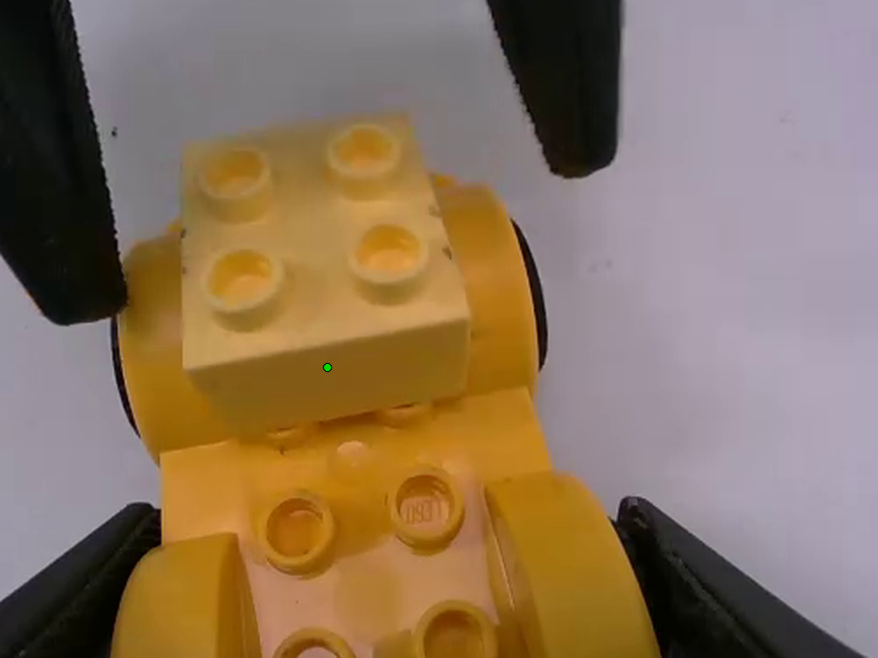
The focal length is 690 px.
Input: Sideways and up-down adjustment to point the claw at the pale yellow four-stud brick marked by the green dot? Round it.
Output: 1 centimeter left and 3 centimeters up, then it's aligned.
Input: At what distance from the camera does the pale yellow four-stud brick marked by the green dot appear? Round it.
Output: 8 centimeters or so.
